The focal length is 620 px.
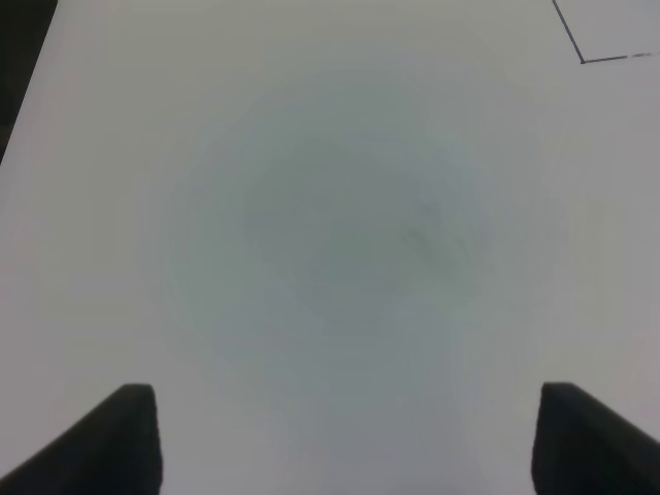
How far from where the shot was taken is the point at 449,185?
1.474 feet

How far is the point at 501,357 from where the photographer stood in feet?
1.251

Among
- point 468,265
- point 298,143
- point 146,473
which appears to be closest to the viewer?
point 146,473

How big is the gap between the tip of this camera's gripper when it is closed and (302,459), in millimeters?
250

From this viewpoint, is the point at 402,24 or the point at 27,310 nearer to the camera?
the point at 27,310

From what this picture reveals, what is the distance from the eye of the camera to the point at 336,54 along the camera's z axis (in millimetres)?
525

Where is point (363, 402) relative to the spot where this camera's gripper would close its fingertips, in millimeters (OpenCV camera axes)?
(13, 60, 248)

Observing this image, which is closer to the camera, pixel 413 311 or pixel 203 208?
pixel 413 311

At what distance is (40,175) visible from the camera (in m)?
0.477

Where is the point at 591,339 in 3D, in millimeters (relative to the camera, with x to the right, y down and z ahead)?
(155, 54, 384)

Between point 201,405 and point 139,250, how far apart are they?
0.408 ft

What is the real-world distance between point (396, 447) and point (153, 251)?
8.32 inches

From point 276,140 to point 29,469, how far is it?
16.12 inches

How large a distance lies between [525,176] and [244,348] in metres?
0.231

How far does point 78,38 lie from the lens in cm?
55.4

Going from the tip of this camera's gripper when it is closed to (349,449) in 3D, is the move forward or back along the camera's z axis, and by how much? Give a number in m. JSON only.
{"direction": "forward", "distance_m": 0.235}

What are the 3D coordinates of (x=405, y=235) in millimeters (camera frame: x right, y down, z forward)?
(48, -11, 430)

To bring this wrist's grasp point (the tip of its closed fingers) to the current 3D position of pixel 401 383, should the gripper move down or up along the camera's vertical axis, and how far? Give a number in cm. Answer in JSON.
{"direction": "down", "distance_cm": 4.9}

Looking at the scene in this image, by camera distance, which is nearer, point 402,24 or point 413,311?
point 413,311

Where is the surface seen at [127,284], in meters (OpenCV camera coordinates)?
(-0.140, 0.022, 0.423)

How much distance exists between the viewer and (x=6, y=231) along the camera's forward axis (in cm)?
45.1

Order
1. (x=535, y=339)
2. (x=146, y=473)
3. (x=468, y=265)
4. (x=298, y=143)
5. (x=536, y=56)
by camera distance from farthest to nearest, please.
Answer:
(x=536, y=56) → (x=298, y=143) → (x=468, y=265) → (x=535, y=339) → (x=146, y=473)

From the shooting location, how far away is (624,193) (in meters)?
0.436

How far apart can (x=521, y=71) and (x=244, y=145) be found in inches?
8.94

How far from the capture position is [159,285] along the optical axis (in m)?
0.421

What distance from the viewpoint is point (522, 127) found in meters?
0.473

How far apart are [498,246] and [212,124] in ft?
0.785
